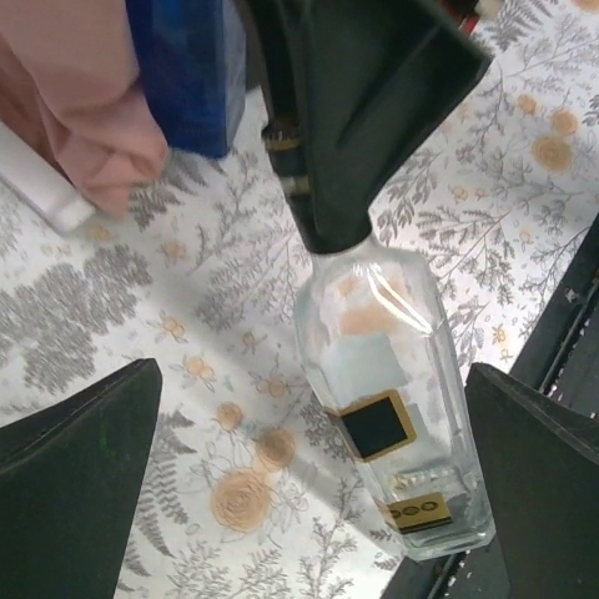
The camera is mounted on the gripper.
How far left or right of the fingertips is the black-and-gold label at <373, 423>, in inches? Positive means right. 0.9
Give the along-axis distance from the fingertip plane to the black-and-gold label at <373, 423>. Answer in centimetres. 2.7
